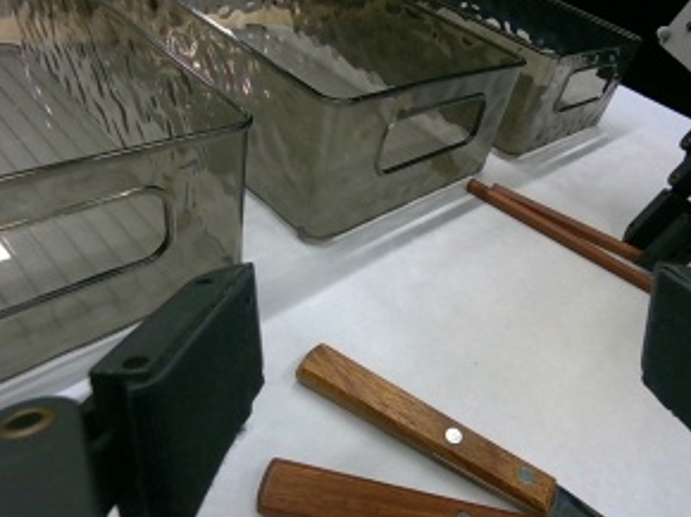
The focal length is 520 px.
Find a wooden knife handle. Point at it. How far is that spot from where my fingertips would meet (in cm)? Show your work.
Where the fingertips would meet: pixel (456, 289), depth ~ 11.4 cm
Wooden knife handle: pixel (330, 372), depth ~ 18.8 cm
Forward = object depth - fingertip depth = 18.8 - 11.4 = 7.4 cm
Right of the fingertips ~ -3.9 cm
Down from the fingertips ~ 3.5 cm
Distance = sqrt(forward**2 + right**2 + down**2) = sqrt(7.4**2 + (-3.9)**2 + 3.5**2) = 9.1 cm
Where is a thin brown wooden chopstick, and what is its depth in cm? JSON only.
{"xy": [539, 222], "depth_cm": 30.7}
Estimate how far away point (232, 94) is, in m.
0.246
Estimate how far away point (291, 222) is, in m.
0.253
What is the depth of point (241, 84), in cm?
23.8
